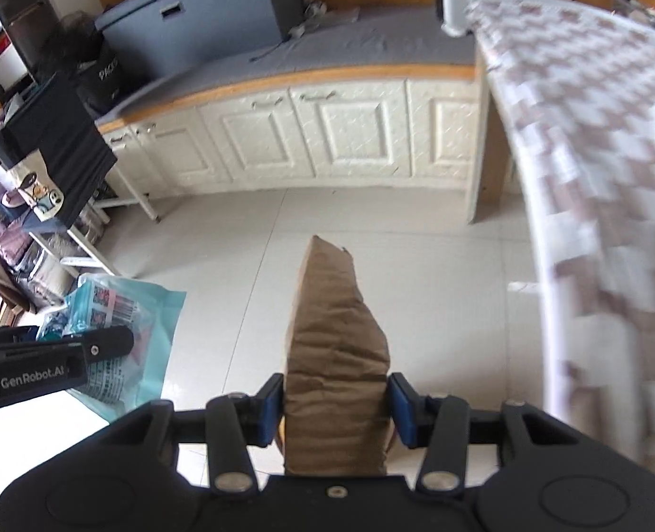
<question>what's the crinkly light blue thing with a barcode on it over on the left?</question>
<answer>it looks like a plastic package or bag.</answer>
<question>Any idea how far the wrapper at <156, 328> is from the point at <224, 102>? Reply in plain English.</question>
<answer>Close to 99.9 cm.</answer>
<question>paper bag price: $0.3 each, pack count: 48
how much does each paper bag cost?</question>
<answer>$0.3 each</answer>
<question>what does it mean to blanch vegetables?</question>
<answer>boil them briefly, then cool them in ice water</answer>
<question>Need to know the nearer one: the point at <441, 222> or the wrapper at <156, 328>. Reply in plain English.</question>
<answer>Looks like the wrapper at <156, 328>.</answer>
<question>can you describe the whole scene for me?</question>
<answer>a black gripper is in front of a crumpled brown paper item, above a shiny pale tiled floor. cream cabinets with raised panels run along the back under a grey surface, and a patterned brown and white surface is on the right. on the left there's a light blue plastic package, part of a black arm and some clutter.</answer>
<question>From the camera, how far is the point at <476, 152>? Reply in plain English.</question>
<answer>The point at <476, 152> sits about 84.3 cm away.</answer>
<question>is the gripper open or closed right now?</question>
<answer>it's partly open, with its jaws on either side of a brown paper item.</answer>
